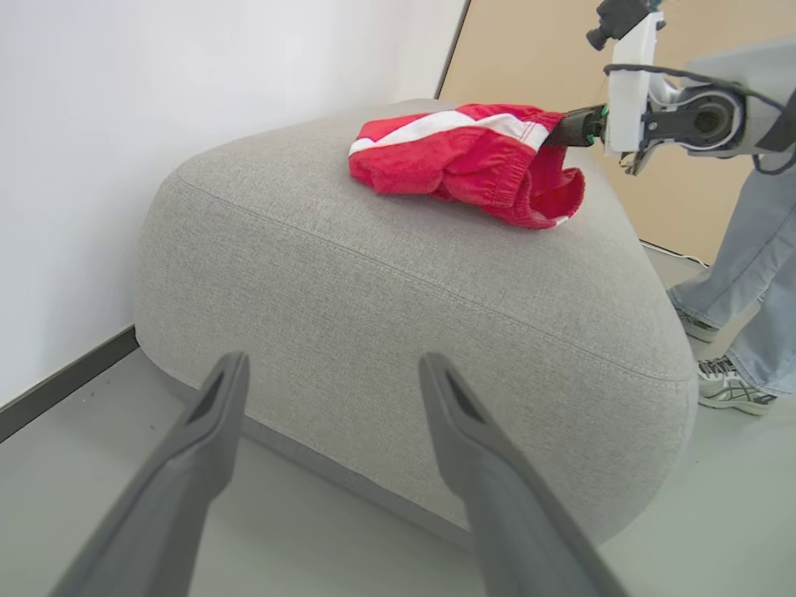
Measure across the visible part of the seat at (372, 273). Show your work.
Physical size ≈ 51.0 cm
Opposite edges: (173, 171), (690, 435)
Size in pixels = √((690 − 173)² + (435 − 171)²) = 581 px
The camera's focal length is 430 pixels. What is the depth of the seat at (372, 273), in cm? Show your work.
Distance from the camera = focal length × physical size ÷ size in pixels = 430 × 51.0 ÷ 581 = 37.7 cm
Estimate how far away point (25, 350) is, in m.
0.484
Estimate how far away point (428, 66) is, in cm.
135.7
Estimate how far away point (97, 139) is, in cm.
44.6
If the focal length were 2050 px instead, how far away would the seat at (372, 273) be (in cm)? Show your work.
Distance from the camera = focal length × physical size ÷ size in pixels = 2050 × 51.0 ÷ 581 = 179.9 cm
